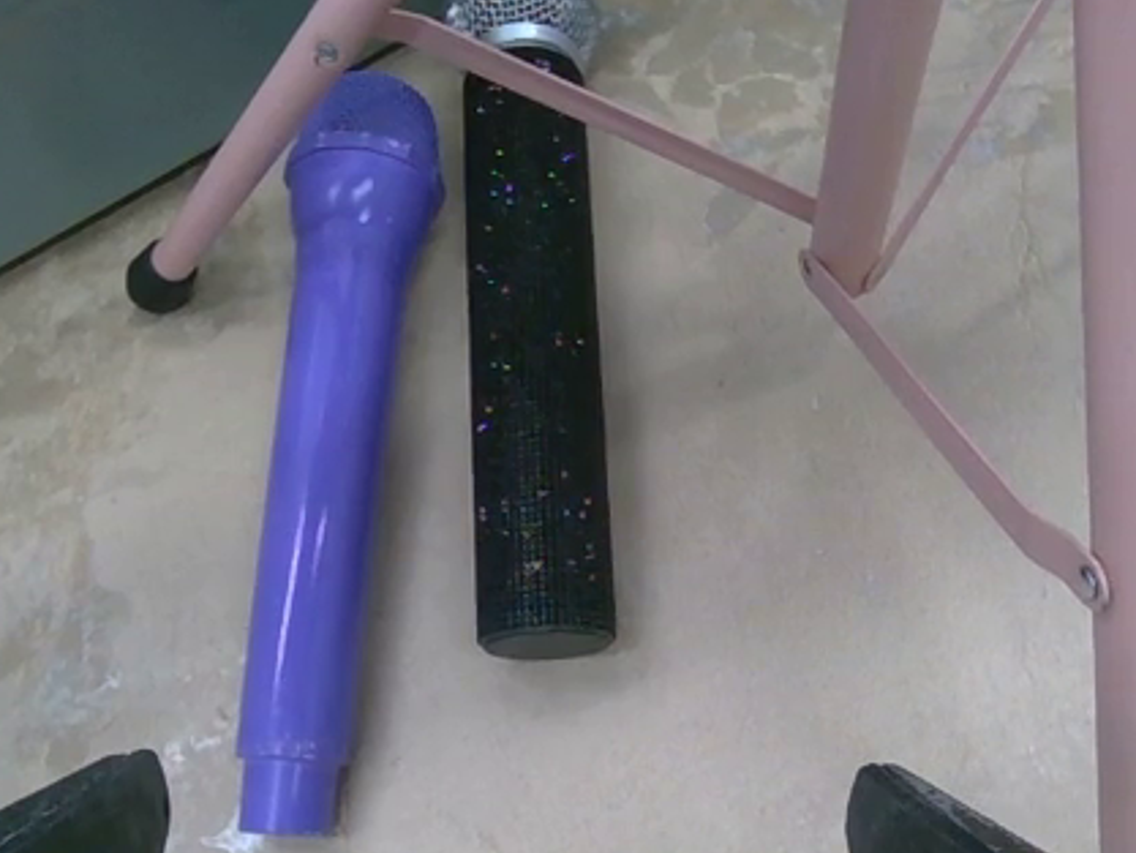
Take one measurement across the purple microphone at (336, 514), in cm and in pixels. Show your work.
Real span ~ 23.2 cm
Endpoints: (309, 834), (374, 71)
Span in pixels = sqrt((374 - 309)**2 + (834 - 71)**2) = 766 px
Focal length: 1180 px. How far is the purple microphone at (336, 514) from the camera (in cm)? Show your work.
Distance = focal length * real span / span in pixels = 1180 * 23.2 / 766 = 35.7 cm
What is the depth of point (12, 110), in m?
0.34
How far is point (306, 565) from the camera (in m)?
0.33
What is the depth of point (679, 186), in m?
0.39
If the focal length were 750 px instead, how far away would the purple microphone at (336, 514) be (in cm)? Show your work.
Distance = focal length * real span / span in pixels = 750 * 23.2 / 766 = 22.7 cm
